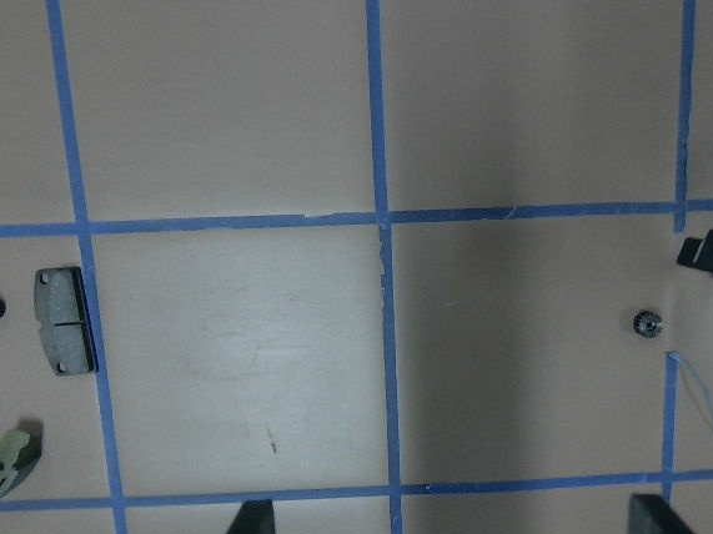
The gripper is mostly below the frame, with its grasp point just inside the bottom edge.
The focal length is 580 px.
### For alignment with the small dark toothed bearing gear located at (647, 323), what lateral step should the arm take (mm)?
189 mm right.

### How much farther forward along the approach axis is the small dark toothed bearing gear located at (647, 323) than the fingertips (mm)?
327 mm.

